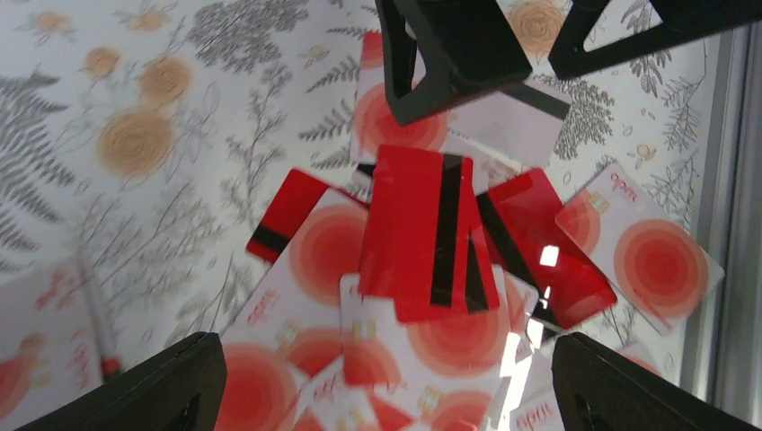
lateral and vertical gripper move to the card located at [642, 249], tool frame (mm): right: 140, then down: 36
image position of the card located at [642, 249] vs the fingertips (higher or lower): higher
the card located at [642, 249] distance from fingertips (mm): 186
